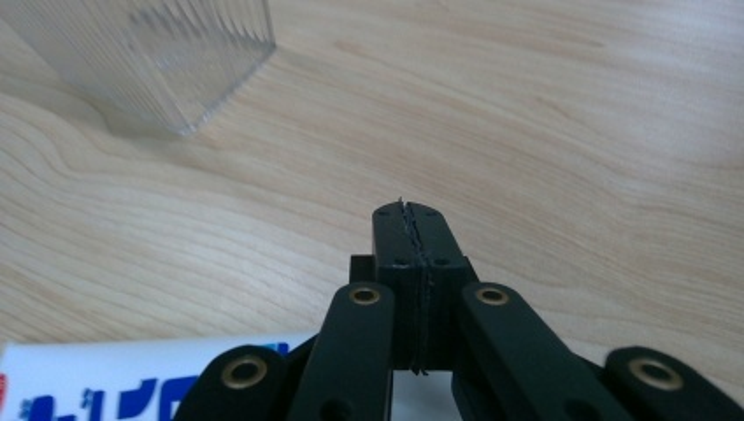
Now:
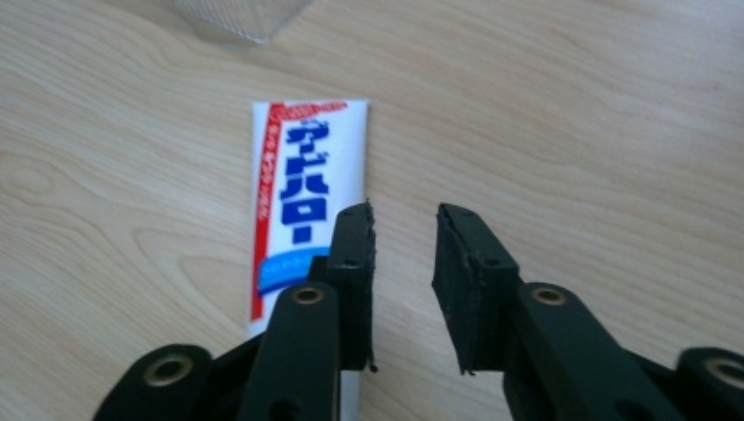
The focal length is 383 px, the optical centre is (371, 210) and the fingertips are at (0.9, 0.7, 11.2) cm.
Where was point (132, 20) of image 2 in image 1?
[32, 112]
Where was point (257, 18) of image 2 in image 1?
[179, 103]
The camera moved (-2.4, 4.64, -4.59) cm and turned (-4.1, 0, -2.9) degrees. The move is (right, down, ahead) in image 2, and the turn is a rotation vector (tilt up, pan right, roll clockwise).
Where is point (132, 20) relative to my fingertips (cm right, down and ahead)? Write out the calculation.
Match in image 1: (32, 112)
Lens distortion: small
Corrected for the turn = (32, 112) rotated by (4.1, 0, 2.9) degrees = (30, 65)
Shift in x = 30 - 132 = -102 px
Pixels from centre = 30 - 371 = -341 px
Depth = (focal length · move right - pixels from centre · move ahead) / shift = (383 · (-2.4) - (-341) · (-4.59)) / (-102) = (-919.2 - 1565.19) / (-102) = -2484.39 / (-102) = 24.4 cm
Right of the camera ≈ -15.4 cm
Down from the camera ≈ -12.3 cm
Offset = (right, down, depth) - fingertips = (-15.4, -12.3, 24.4) - (0.9, 0.7, 11.2) = (-16.3, -13.0, 13.2) cm
Between the fingers? no
